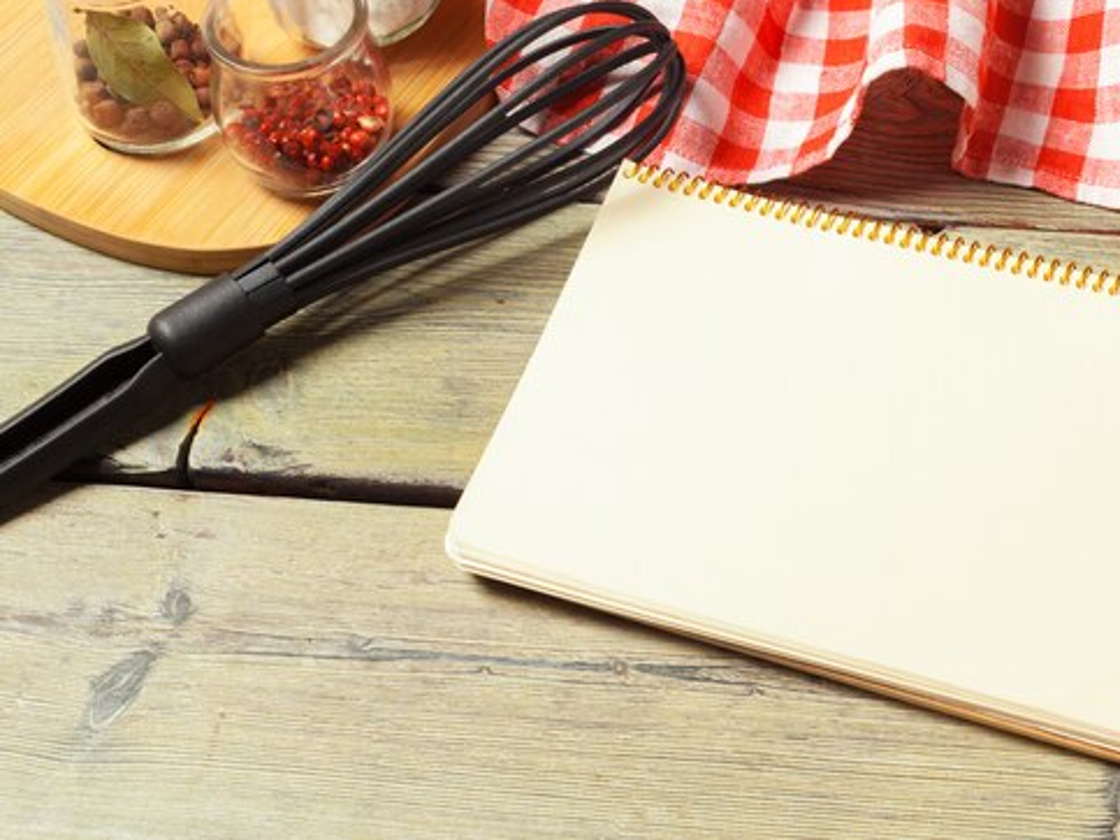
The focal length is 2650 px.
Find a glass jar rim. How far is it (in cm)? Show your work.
Location: (293, 66)
Edges: (202, 29), (367, 10)
Apparent span = √((367 - 202)² + (29 - 10)²) = 166 px
Physical span ≈ 5.1 cm
Depth = focal length · physical span / apparent span = 2650 · 5.1 / 166 = 81.4 cm
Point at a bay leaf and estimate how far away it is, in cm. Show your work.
Location: (137, 63)
Edges: (86, 17), (200, 121)
Apparent span = √((200 - 86)² + (121 - 17)²) = 154 px
Physical span ≈ 4.8 cm
Depth = focal length · physical span / apparent span = 2650 · 4.8 / 154 = 82.6 cm
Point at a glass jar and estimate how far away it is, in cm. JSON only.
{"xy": [297, 77], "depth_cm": 81.8}
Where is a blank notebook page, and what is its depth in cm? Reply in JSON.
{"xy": [880, 467], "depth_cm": 76.2}
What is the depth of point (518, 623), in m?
0.759
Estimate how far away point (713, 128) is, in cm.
85.9
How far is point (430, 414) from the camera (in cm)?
80.3
